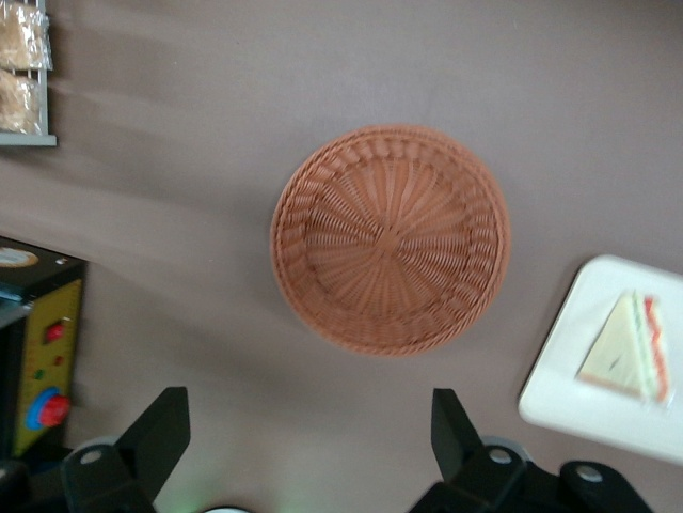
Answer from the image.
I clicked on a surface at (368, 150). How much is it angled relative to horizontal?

57°

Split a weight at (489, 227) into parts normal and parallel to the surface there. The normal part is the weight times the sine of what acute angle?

28°

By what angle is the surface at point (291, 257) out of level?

59°

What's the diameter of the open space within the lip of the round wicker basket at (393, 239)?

0.273 m

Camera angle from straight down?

15°

